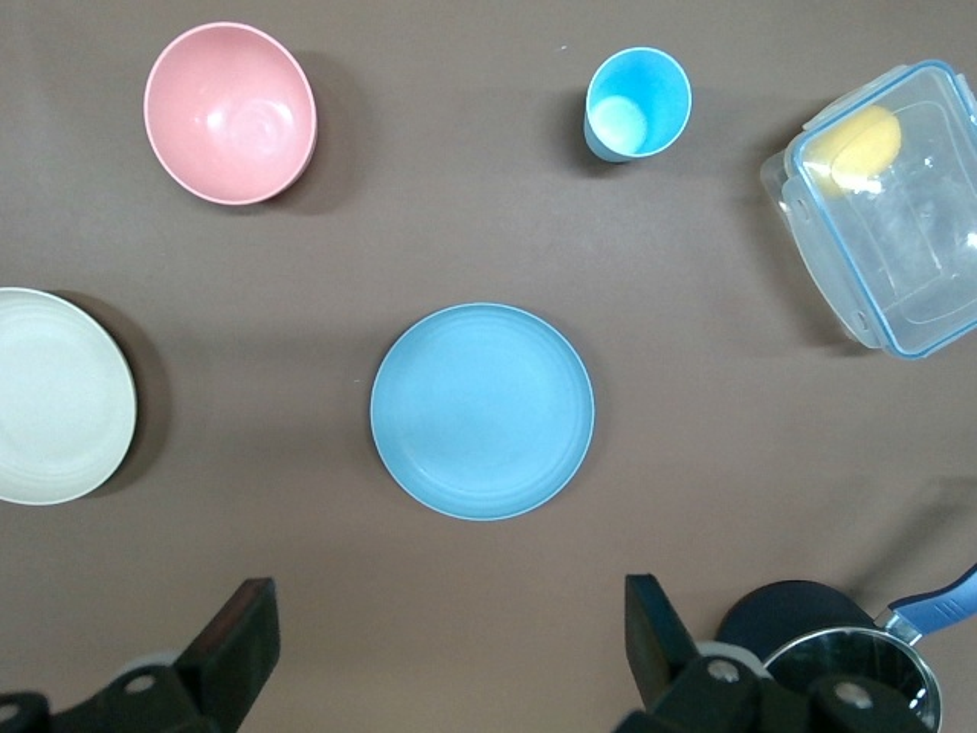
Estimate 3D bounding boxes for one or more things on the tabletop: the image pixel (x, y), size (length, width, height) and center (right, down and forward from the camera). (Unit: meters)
pink bowl: [229, 113]; [0.132, 0.129, 0.046]; [-0.209, -0.206, 0.492] m
blue cup: [638, 101]; [0.079, 0.075, 0.074]; [0.110, -0.204, 0.474] m

